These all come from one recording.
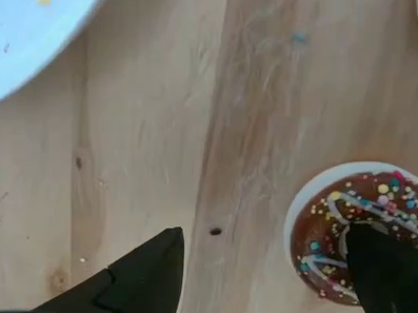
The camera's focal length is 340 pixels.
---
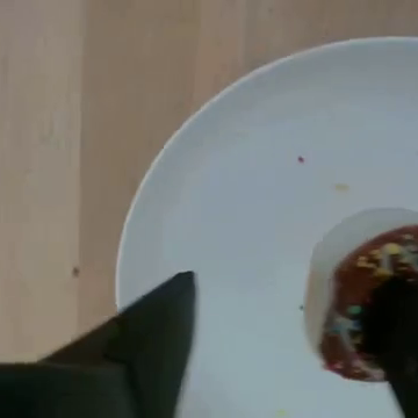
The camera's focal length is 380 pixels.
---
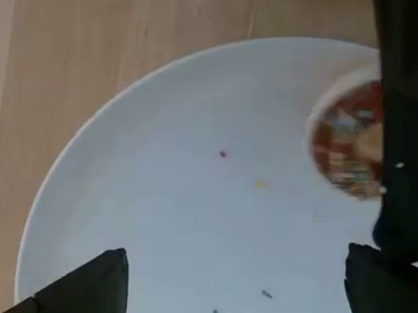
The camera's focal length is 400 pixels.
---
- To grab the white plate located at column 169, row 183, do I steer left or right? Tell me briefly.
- Confirmed: left.
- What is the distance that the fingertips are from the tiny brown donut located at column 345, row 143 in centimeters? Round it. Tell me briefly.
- That's about 7 cm.
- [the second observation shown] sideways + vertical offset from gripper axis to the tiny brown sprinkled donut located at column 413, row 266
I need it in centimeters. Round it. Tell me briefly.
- Translate 4 cm right and 1 cm up.
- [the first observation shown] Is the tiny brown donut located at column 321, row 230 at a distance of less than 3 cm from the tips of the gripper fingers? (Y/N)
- Y.
